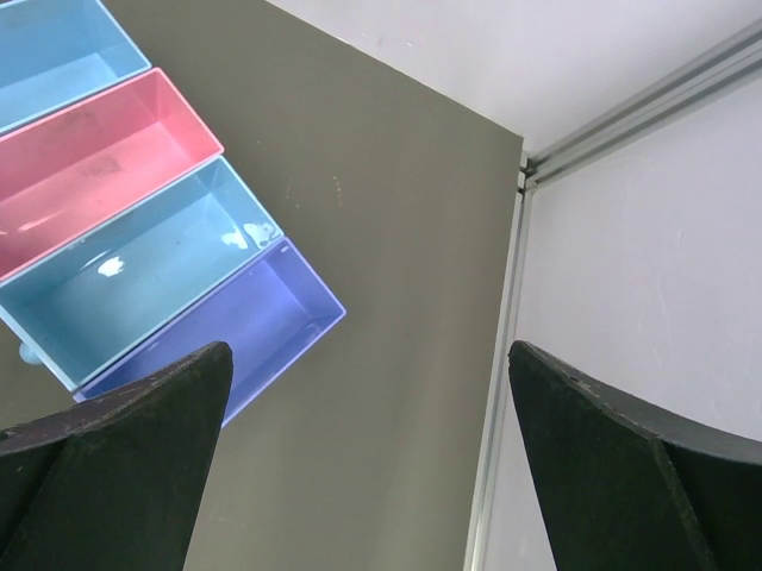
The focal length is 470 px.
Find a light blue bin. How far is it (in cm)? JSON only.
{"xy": [93, 297], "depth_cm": 34.3}
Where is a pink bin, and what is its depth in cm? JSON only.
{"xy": [83, 163], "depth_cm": 35.6}
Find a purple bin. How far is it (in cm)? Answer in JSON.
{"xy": [270, 312], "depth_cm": 39.8}
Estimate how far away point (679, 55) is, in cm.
42.2
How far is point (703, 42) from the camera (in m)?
0.406
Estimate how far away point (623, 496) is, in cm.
8.1
